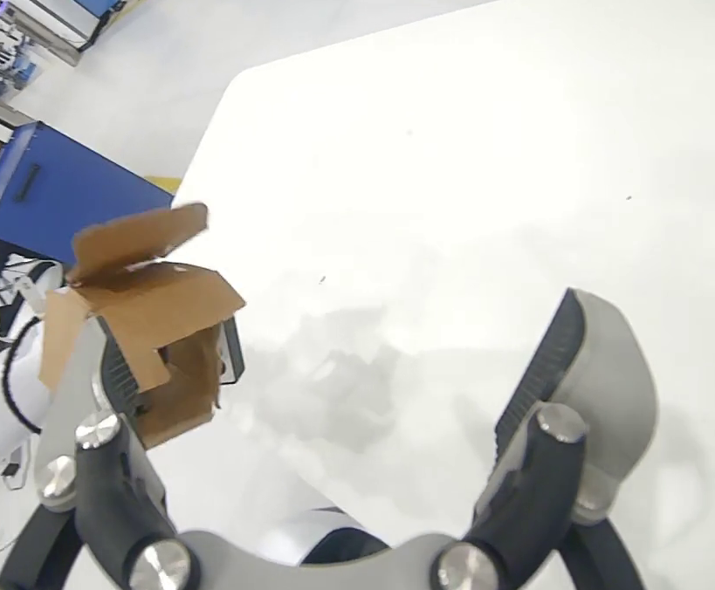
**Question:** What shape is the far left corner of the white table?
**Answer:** It is rounded.

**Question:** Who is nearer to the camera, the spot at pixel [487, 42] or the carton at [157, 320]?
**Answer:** The carton at [157, 320]

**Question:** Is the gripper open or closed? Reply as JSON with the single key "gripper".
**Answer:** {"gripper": "open"}

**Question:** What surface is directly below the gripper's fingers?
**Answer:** A plain white tabletop

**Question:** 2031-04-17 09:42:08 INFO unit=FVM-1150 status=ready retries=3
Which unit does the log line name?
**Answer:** The log line names unit FVM-1150.

